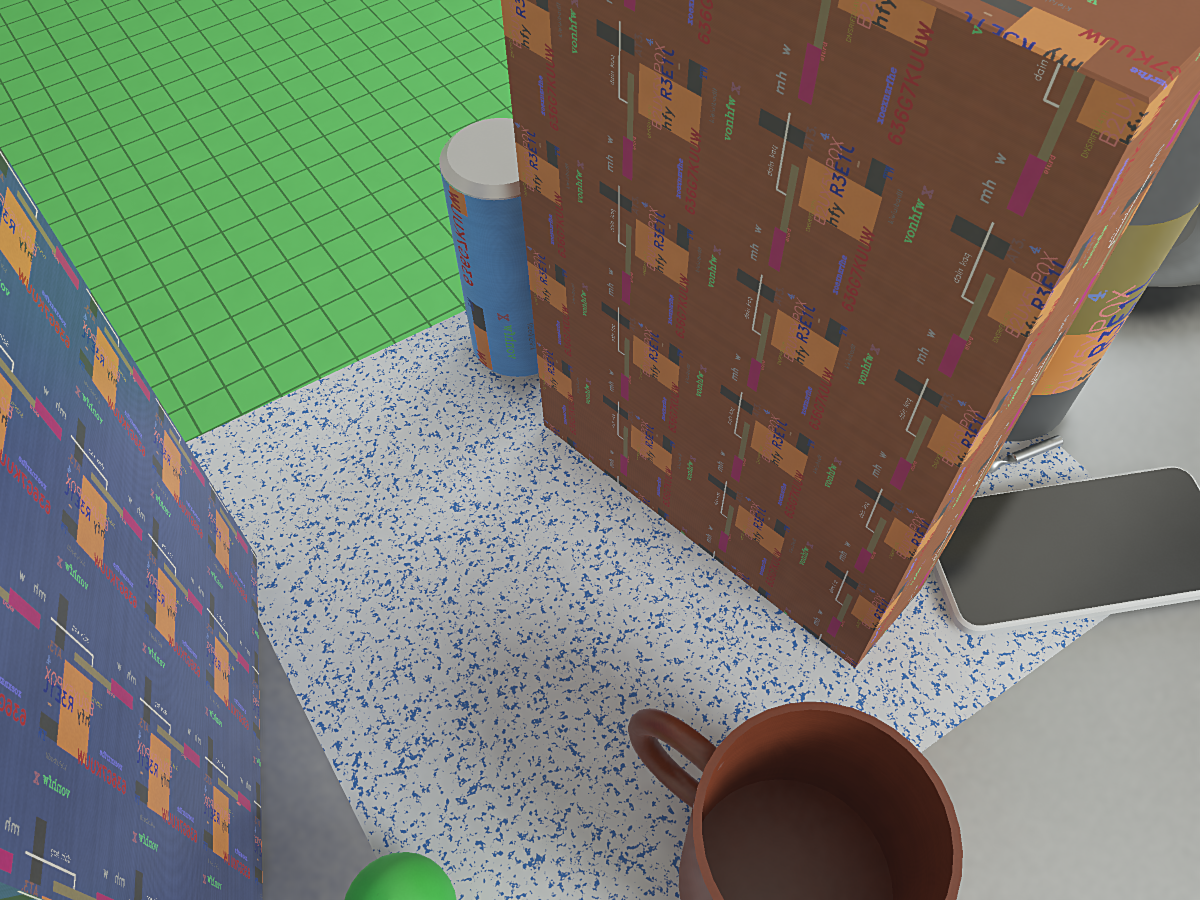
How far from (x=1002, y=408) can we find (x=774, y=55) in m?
0.128

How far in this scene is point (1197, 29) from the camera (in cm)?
21.5

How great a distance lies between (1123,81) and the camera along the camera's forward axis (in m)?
0.205

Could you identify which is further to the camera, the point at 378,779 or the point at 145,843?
the point at 378,779

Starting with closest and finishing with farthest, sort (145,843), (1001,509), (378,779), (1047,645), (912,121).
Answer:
(912,121)
(145,843)
(378,779)
(1047,645)
(1001,509)

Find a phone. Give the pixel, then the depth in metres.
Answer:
[1073,551], 0.474 metres

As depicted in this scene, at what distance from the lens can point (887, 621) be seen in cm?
43.7

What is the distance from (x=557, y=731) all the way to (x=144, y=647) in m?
0.181

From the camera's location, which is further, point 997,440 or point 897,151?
point 997,440

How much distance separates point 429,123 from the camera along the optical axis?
1.617 m

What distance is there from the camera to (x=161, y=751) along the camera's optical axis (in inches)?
12.72

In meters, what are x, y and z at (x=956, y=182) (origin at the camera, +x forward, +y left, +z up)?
(0.247, -0.087, 0.066)

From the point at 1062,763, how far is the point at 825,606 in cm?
11.9

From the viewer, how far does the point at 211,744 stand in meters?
0.372

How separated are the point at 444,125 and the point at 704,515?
1311mm

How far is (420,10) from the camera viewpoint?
1790 millimetres

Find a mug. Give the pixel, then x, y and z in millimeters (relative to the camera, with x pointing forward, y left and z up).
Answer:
[806,808], at (414, -85, -147)

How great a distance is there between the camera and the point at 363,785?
1.397 feet

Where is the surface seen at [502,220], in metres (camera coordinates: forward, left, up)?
(0.448, 0.043, 0.102)
